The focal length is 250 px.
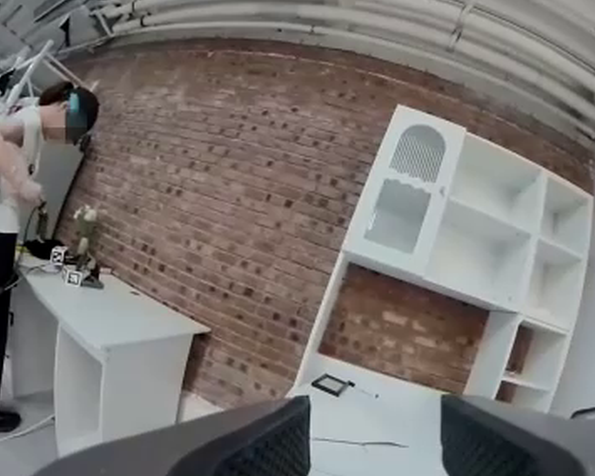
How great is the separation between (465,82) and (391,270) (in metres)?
1.354

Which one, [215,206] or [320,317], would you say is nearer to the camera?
[320,317]

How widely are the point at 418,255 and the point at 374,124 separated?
34.36 inches

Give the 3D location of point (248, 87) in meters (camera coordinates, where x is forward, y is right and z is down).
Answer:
(1.599, -0.348, -0.952)

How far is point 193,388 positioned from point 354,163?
1.440m

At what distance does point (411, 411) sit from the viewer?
77.6 cm

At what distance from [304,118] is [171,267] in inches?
42.81

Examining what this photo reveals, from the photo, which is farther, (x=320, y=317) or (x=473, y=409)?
(x=320, y=317)

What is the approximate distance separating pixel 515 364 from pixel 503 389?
0.141 meters

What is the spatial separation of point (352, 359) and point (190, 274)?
3.089 feet

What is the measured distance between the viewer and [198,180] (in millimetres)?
1498

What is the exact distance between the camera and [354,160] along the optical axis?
1.295m

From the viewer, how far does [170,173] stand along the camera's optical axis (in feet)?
5.145

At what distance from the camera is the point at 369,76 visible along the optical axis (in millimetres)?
1428

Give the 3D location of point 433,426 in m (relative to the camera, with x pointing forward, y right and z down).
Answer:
(0.664, 0.447, 0.683)

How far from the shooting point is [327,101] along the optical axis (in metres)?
1.433

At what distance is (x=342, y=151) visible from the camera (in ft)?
4.340

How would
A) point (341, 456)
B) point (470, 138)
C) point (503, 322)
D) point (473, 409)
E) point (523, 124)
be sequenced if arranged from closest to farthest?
point (473, 409), point (341, 456), point (503, 322), point (470, 138), point (523, 124)

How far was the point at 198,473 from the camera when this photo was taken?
0.137 ft

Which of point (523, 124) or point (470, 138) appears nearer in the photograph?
point (470, 138)

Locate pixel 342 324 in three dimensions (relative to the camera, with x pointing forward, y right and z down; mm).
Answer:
(1117, 196, 399)

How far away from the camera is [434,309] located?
102.0cm

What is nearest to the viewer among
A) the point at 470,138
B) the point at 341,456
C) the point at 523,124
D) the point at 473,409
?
the point at 473,409
